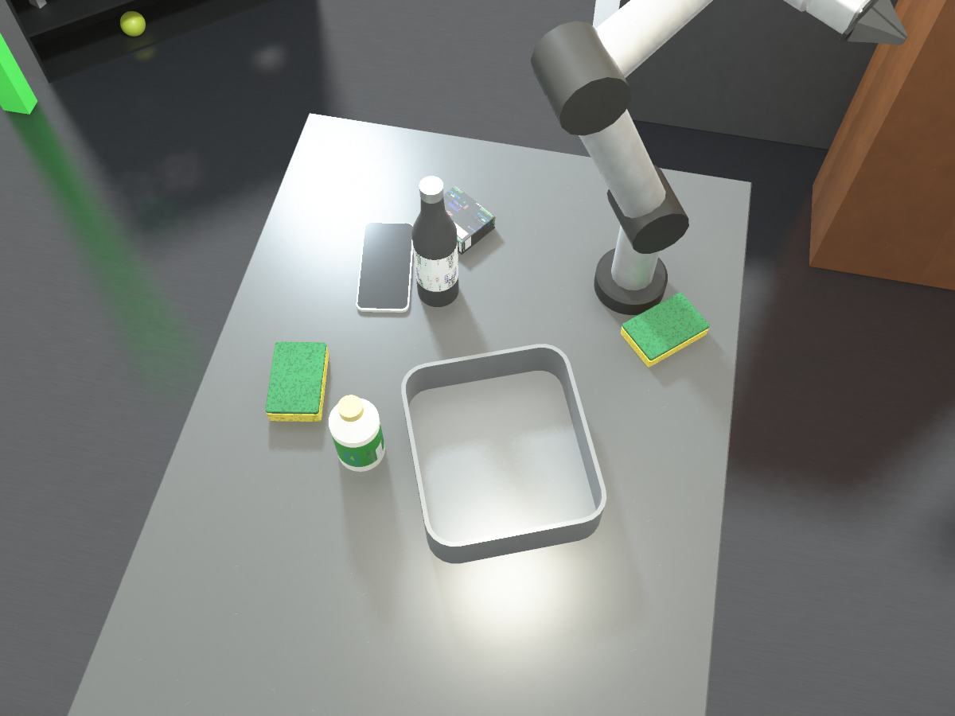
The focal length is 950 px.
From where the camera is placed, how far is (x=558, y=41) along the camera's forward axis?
0.966 meters

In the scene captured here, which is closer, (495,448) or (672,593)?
(672,593)

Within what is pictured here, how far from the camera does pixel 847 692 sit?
6.175 feet

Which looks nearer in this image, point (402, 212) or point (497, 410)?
point (497, 410)

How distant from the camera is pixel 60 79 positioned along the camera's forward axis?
272.3cm

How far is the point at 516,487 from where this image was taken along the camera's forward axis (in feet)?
4.025

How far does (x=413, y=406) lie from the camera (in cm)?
128.5

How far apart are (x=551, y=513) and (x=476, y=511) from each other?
0.096m

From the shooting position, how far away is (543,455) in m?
1.249

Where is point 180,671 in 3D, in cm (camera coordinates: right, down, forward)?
(-34.8, 36.6, 111.6)

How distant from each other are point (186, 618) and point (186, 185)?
163.5 centimetres

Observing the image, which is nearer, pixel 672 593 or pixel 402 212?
pixel 672 593

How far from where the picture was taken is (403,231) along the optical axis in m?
1.426

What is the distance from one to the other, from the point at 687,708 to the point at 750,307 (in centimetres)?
141.1

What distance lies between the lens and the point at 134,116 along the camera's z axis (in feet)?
8.696

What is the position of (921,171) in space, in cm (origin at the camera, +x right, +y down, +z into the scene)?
(94.9, -39.9, 204.3)

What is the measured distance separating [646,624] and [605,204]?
2.098 ft
